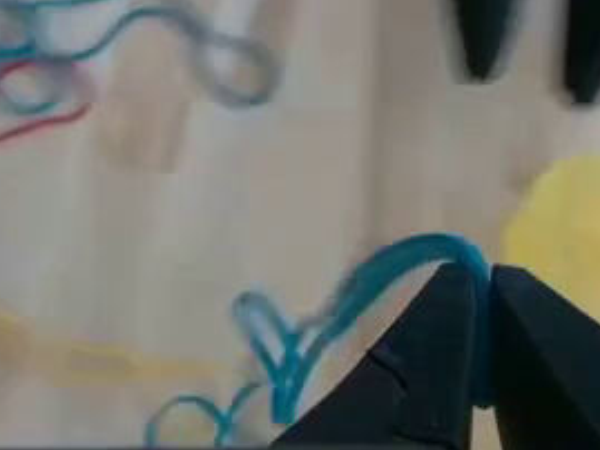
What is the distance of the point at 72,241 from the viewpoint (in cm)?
34.7

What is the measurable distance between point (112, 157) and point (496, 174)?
0.681 feet

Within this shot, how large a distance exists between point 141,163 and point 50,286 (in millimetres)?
70

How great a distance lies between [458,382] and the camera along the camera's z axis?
0.070 m

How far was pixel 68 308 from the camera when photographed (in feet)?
1.104

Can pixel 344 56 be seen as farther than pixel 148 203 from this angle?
Yes

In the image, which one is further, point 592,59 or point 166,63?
point 166,63

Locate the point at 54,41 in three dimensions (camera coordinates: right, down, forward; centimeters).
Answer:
(-11.9, -9.2, 37.8)

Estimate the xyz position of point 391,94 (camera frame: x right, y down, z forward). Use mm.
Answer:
(54, -76, 415)

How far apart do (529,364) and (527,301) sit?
0.037 ft

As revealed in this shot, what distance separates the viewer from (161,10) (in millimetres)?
399

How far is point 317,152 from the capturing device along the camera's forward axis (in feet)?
1.282

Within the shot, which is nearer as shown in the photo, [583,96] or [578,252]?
[583,96]

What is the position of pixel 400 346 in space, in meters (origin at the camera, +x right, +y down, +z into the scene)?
(0.011, 0.013, 0.078)

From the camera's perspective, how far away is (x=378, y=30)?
0.430m

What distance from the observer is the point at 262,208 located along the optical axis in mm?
373

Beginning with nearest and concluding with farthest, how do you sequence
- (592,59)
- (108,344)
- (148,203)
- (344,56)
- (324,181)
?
1. (592,59)
2. (108,344)
3. (148,203)
4. (324,181)
5. (344,56)

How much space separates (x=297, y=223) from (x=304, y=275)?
0.089ft

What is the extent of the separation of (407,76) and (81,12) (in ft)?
0.583

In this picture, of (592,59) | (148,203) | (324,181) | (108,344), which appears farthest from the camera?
(324,181)

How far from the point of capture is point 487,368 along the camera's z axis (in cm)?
9.6

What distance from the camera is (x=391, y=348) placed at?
7.8 cm

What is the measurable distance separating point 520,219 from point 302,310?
138mm
